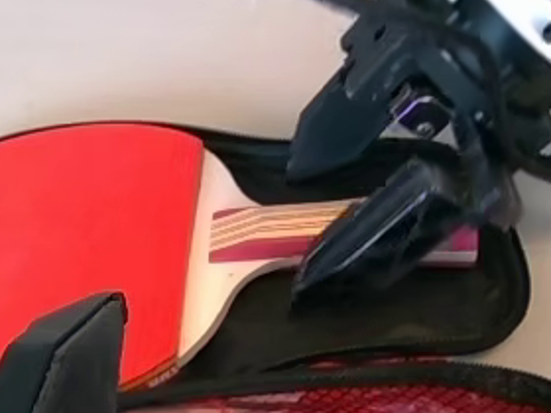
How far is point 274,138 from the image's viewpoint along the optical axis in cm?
33.5

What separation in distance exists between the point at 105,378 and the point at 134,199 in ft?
0.641

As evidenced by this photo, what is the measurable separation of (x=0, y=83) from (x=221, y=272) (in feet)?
0.601

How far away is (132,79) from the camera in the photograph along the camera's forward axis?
38.7 cm

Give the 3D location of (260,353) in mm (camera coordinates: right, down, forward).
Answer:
(-5, 50, 260)

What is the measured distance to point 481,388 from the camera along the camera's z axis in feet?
0.735

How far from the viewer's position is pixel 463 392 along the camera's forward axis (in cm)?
22.4

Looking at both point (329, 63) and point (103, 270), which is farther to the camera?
point (329, 63)

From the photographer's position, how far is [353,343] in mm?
261

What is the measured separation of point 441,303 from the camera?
0.274 metres

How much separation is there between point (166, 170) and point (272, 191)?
0.142 feet

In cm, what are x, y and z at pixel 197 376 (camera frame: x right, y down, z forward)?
(-2.5, 5.6, 25.2)

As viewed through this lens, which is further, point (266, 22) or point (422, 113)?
point (266, 22)

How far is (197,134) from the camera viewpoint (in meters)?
0.340

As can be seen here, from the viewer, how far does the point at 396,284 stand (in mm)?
279

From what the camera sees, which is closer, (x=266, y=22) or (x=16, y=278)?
(x=16, y=278)

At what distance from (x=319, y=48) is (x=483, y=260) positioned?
6.09 inches

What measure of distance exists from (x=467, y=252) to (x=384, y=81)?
0.070 metres

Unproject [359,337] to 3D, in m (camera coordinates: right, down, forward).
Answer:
(0.029, 0.045, 0.263)

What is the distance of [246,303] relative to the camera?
276 mm
